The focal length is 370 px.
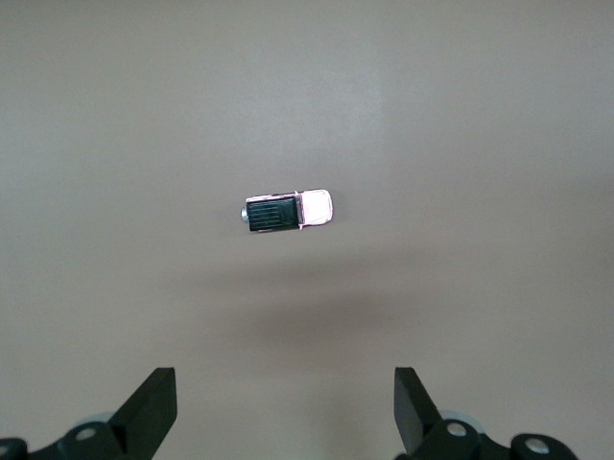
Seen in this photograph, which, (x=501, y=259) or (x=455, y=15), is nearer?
(x=455, y=15)

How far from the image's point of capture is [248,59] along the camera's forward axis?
540mm

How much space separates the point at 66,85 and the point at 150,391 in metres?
0.589

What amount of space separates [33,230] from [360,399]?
59.6 centimetres

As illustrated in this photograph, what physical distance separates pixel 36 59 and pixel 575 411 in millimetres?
1017

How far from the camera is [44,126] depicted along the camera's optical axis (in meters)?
0.558

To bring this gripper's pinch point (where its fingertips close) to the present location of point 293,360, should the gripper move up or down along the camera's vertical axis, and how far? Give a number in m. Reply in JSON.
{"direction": "down", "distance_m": 0.147}

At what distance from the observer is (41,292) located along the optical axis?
59.9 centimetres

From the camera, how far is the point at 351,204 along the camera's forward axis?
0.573 m

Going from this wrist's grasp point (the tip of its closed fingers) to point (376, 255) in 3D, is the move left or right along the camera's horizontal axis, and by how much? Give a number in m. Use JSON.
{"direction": "right", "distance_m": 0.115}

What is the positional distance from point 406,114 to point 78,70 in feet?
1.608

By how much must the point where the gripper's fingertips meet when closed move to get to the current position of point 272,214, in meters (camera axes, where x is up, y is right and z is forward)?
(0.091, -0.042, 0.365)

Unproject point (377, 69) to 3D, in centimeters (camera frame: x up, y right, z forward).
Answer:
(24.1, 9.9, 54.1)

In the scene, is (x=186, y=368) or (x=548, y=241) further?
(x=186, y=368)

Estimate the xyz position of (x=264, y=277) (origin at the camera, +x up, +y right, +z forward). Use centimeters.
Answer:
(-6.9, -7.3, 59.2)

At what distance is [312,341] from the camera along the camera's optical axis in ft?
1.993

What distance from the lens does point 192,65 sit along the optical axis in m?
0.542

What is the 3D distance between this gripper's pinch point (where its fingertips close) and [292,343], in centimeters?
46.0

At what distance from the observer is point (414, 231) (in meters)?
0.578

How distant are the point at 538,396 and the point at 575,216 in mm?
305

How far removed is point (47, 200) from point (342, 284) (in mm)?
481

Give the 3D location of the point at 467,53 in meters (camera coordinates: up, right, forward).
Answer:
(0.263, 0.229, 0.536)

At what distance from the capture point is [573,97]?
54.4 centimetres

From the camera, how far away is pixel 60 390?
0.625 meters
